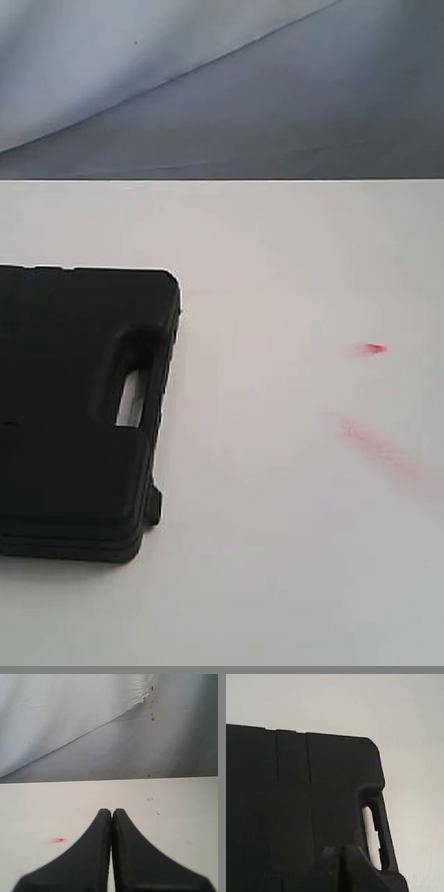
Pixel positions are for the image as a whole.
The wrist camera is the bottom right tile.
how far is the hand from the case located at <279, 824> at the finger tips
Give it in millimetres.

approx. 233mm

